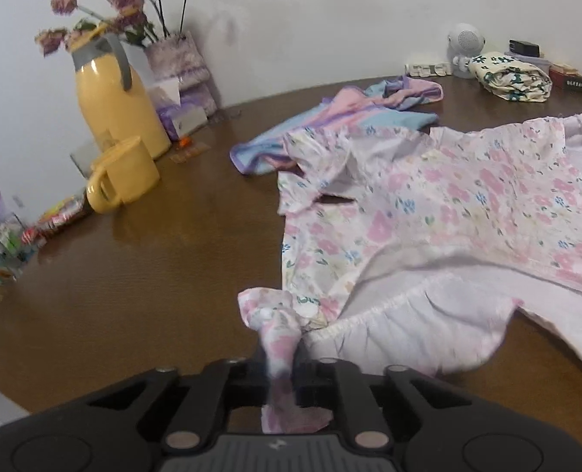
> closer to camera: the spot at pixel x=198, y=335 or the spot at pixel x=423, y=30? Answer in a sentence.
Of the spot at pixel x=198, y=335 and the spot at pixel x=423, y=30, the camera is closer to the spot at pixel x=198, y=335.
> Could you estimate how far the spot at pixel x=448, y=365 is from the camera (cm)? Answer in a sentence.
The spot at pixel x=448, y=365 is at a depth of 13.8 centimetres.
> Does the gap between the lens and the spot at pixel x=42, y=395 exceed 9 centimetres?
yes
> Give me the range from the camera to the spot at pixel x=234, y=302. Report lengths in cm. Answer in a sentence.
The camera's distance to the spot at pixel x=234, y=302 comes out to 22.9 centimetres.
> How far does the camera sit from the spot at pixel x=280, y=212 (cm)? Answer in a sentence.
The z-distance from the camera to the spot at pixel x=280, y=212 is 30.3 centimetres.
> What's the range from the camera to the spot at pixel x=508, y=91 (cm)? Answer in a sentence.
Relative to the camera, the spot at pixel x=508, y=91 sits at a depth of 44.4 centimetres.
